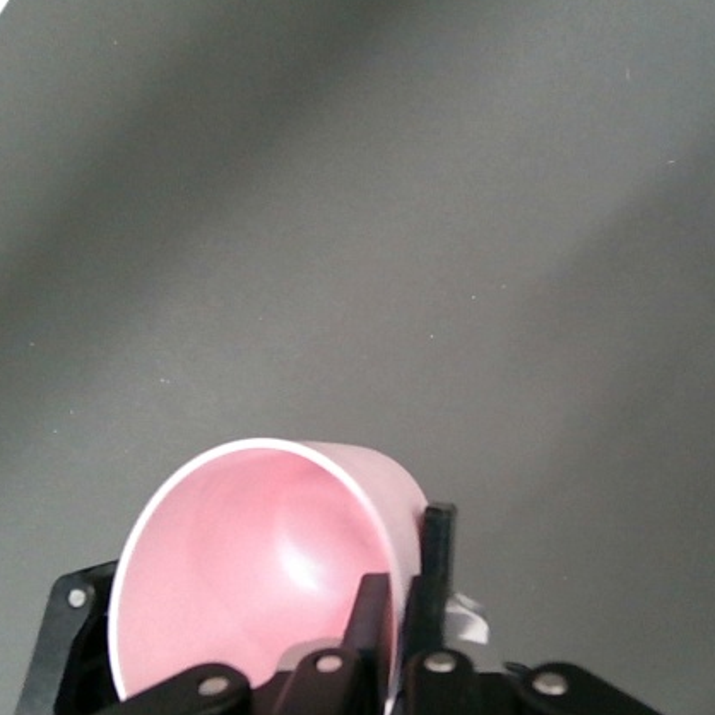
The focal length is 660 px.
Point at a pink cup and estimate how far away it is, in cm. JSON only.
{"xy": [248, 551], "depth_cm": 20.9}
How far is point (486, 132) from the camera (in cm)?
45.5
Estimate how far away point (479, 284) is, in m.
0.48
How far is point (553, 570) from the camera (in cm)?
53.3
